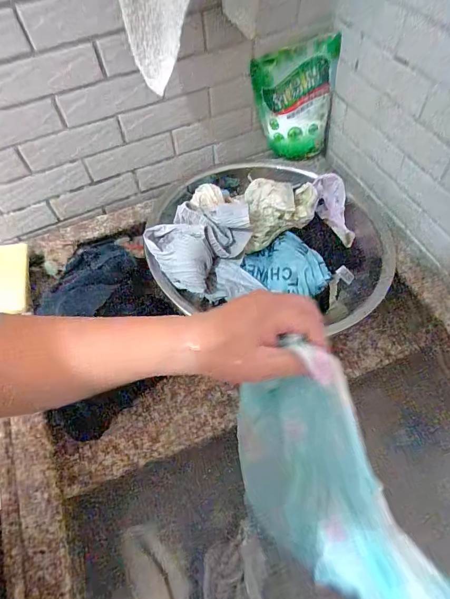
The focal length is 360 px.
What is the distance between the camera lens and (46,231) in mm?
624

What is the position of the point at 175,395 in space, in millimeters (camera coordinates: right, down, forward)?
(-70, 134, 509)

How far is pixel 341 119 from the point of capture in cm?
63.9

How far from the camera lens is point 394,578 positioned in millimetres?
314

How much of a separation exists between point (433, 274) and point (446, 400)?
7.12 inches

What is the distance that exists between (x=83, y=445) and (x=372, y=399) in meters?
0.412

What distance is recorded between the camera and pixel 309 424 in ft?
1.117

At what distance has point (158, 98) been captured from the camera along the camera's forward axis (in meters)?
0.541

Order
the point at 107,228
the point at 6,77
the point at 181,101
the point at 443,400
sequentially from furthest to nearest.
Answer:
the point at 107,228
the point at 181,101
the point at 443,400
the point at 6,77

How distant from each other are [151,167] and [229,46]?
0.219 metres

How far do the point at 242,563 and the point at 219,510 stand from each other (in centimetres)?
6.2

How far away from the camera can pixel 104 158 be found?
0.590m

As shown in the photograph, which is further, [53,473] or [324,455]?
[53,473]

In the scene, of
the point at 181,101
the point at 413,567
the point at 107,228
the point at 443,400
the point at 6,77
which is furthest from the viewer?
the point at 107,228

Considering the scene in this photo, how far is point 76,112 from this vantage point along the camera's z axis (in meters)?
0.514

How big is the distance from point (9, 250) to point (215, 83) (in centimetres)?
43.3

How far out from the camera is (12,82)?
1.450ft

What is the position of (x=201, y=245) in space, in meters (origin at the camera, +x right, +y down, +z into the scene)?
(-0.032, -0.071, 0.480)

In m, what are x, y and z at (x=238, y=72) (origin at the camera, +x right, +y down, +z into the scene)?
(0.022, -0.361, 0.577)

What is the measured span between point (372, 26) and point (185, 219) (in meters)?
0.381

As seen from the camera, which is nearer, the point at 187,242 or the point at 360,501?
the point at 360,501

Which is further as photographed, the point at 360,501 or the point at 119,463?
the point at 119,463

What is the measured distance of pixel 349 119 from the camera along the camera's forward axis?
62.2 centimetres
